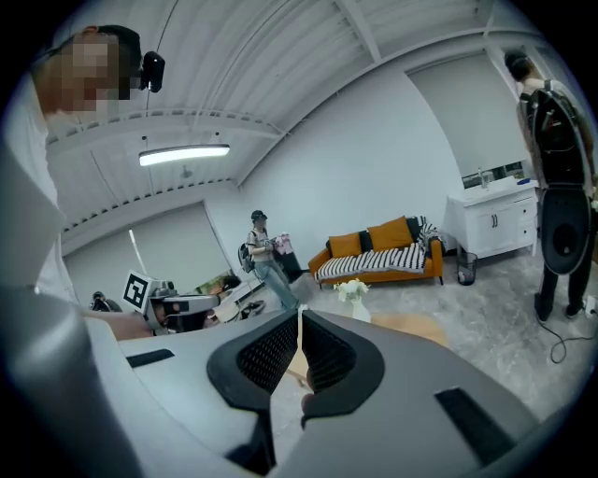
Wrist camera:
Looking at this photo, what's the depth of the spot at pixel column 281, row 228? 10.0ft.
Looking at this photo, what's the depth of the vase at pixel column 361, row 310? 2.3ft.
Looking at this photo, what's the depth of the spot at pixel column 294, row 261? 10.2ft.
Looking at this photo, what's the depth of the spot at pixel column 246, row 169? 9.2ft.
Looking at this photo, what's the depth of the spot at pixel column 267, row 304? 7.9ft.
Looking at this photo, what's the depth of the spot at pixel column 247, row 136? 6.5ft.
